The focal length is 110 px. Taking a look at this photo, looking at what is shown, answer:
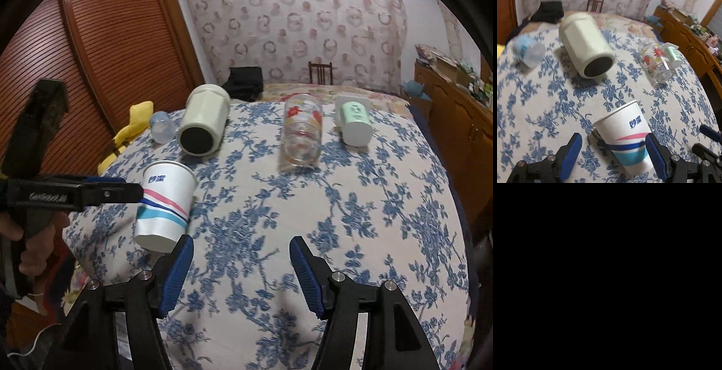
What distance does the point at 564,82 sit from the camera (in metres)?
0.200

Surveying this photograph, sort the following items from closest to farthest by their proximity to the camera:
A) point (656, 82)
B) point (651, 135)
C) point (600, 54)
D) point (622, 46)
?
point (651, 135) < point (600, 54) < point (656, 82) < point (622, 46)

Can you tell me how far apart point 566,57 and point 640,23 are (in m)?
1.292

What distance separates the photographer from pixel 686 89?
28.1cm

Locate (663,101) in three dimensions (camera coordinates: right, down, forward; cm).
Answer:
(12.0, 2.0, 23.2)

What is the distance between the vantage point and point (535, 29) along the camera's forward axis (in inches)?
26.31

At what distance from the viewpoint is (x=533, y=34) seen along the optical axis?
0.891ft

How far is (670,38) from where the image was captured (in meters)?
1.420

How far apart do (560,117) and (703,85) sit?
1467 millimetres

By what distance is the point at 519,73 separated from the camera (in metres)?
0.188

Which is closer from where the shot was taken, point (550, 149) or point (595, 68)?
point (550, 149)

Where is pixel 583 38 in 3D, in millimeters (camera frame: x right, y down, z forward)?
(-44, -90, 174)

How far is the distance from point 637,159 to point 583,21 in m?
0.244

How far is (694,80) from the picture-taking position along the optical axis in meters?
0.326

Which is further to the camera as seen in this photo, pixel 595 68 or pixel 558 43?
pixel 558 43

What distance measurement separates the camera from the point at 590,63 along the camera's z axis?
0.173 meters

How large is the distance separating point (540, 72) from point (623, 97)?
0.173 meters

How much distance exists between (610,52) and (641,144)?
0.142 metres

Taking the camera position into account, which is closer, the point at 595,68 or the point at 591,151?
the point at 591,151

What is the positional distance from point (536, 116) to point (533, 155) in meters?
0.063

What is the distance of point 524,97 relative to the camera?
16.5 centimetres

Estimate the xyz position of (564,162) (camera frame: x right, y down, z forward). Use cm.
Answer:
(-3.4, 5.0, 6.6)

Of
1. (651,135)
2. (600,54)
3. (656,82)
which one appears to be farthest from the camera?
(656,82)
